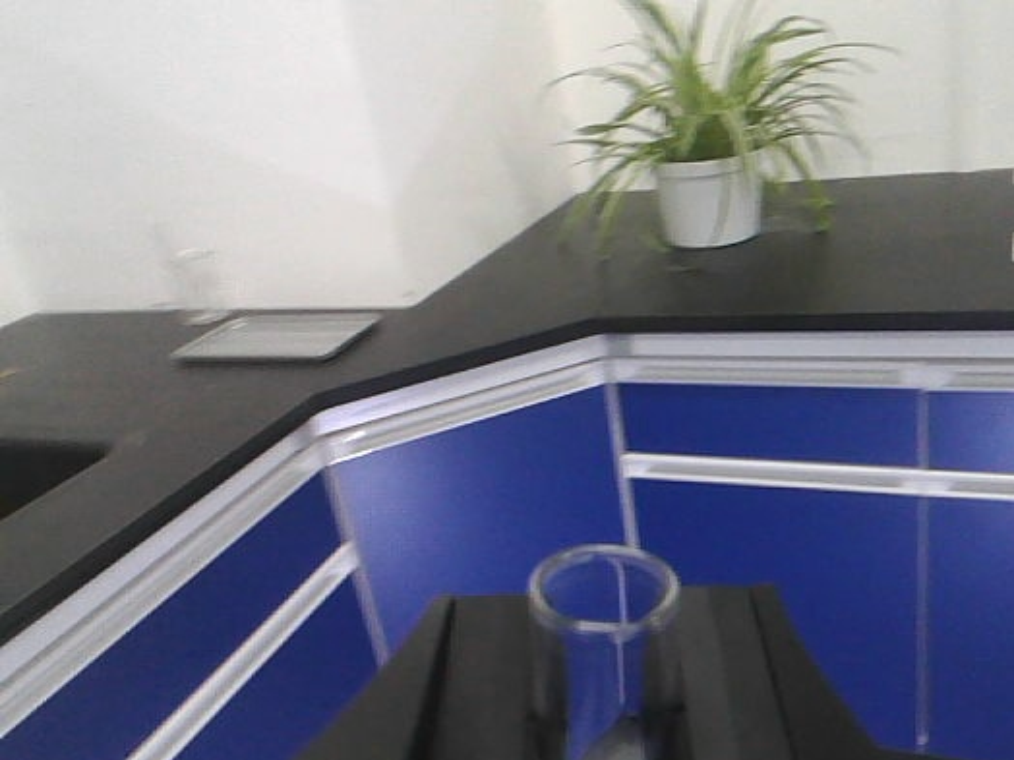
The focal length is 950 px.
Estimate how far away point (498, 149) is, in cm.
155.9
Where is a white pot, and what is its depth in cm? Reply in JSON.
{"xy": [707, 198], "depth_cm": 136.4}
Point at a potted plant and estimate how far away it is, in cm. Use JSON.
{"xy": [724, 124], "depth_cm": 132.5}
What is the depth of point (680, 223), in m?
1.41
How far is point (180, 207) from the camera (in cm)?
136.1
